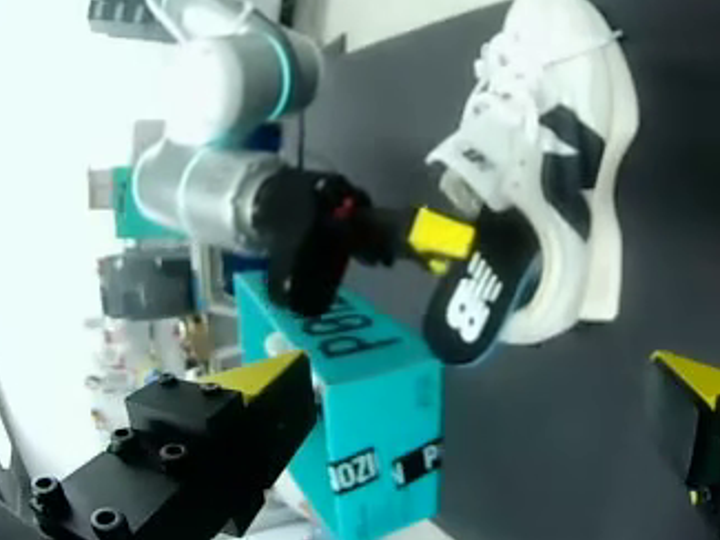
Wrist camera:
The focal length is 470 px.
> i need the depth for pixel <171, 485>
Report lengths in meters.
approx. 0.065 m
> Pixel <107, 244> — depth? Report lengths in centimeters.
approx. 286.8 cm
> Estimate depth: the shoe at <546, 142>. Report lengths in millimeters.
approx. 293 mm
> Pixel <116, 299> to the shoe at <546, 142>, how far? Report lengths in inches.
approx. 112.3 in
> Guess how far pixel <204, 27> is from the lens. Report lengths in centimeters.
approx. 42.0 cm
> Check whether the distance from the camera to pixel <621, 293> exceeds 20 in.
no
